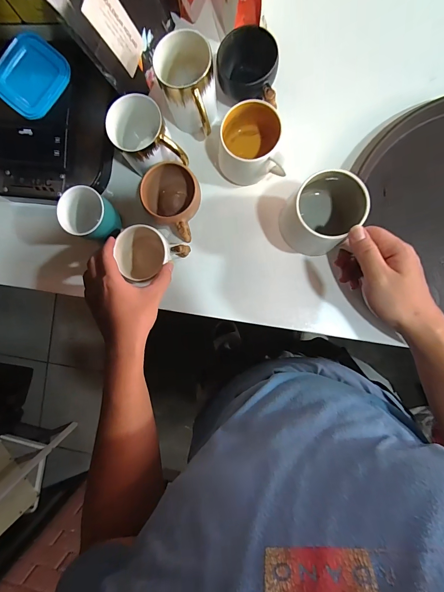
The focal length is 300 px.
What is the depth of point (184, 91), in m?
0.381
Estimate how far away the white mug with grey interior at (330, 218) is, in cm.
36.1
